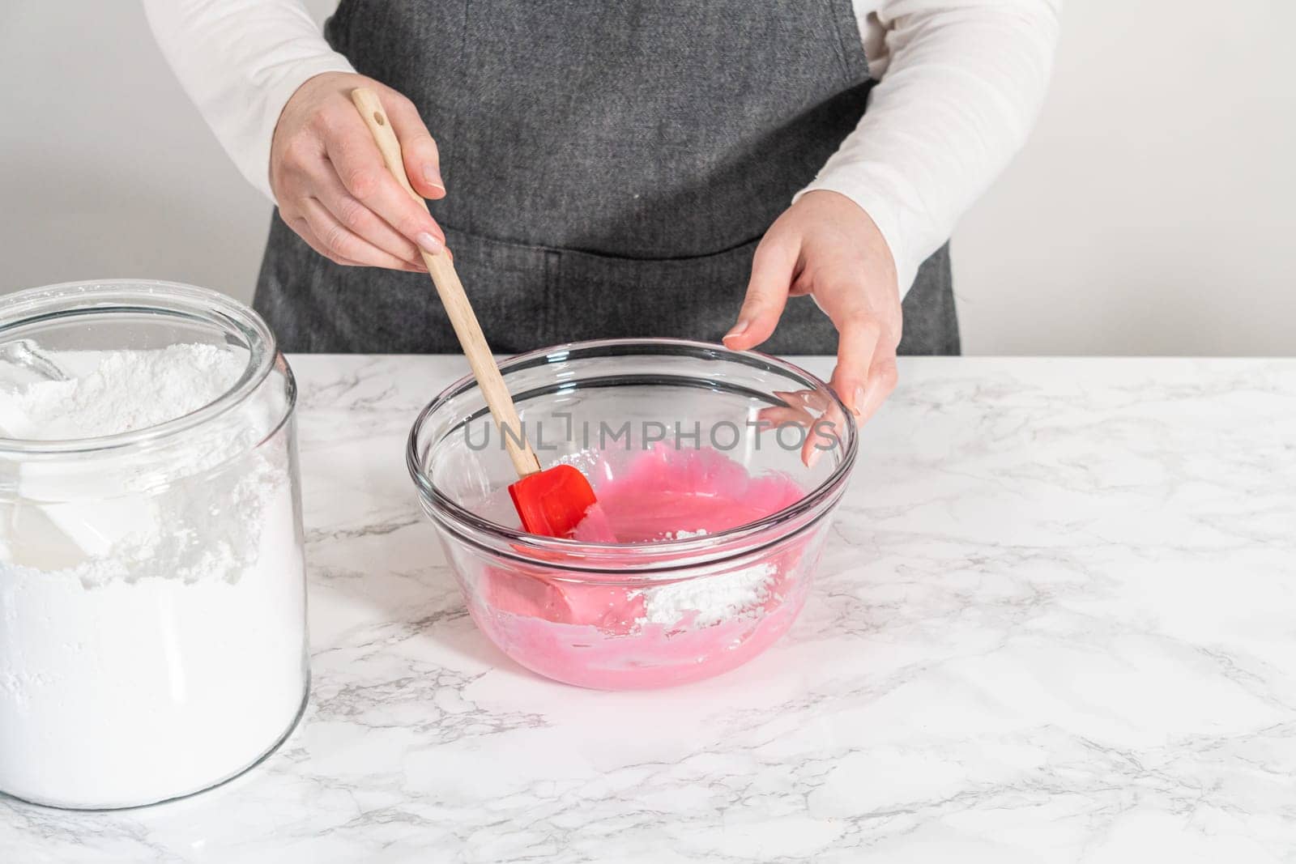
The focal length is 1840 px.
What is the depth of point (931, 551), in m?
0.97
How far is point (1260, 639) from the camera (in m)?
0.91
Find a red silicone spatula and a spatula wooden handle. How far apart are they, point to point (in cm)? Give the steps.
Red silicone spatula: at (535, 487), depth ≈ 91.3 cm
Spatula wooden handle: at (453, 297), depth ≈ 93.6 cm
Difference in the image plane ≈ 10.5 cm
Depth difference = 93.6 − 91.3 = 2.3 cm
Straight-line distance = √(difference in the image plane² + depth difference²) = √(10.5² + 2.3²) = 10.7 cm
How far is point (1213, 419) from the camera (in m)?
1.10
